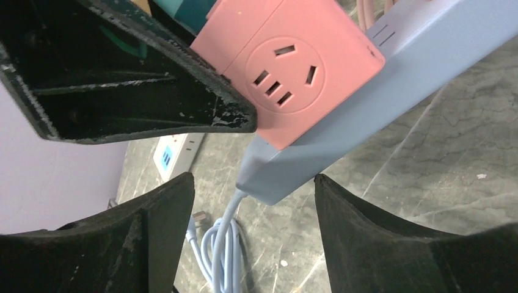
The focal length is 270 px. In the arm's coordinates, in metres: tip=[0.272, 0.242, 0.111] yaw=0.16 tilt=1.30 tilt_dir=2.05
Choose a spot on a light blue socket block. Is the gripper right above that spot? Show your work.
Light blue socket block: at (450, 32)
Spot straight below the gripper: (253, 178)
Offset right in the picture ≈ 0.102 m
Offset up in the picture ≈ 0.039 m
Picture right, in the arm's axes = (cos(yaw), sin(yaw)) = (cos(0.16), sin(0.16)) = (0.987, 0.159)
Picture up, in the arm's axes = (-sin(yaw), cos(yaw)) = (-0.159, 0.987)
Move = offset right × picture right + offset up × picture up = 0.102 × (0.987, 0.159) + 0.039 × (-0.159, 0.987) = (0.094, 0.055) m
Target = tip + move = (0.272, 0.242) + (0.094, 0.055) = (0.366, 0.297) m
Length of the move = √(0.094² + 0.055²) = 0.109 m
Lined up (within 0.02 m)? 0.109 ≥ 0.02, so no
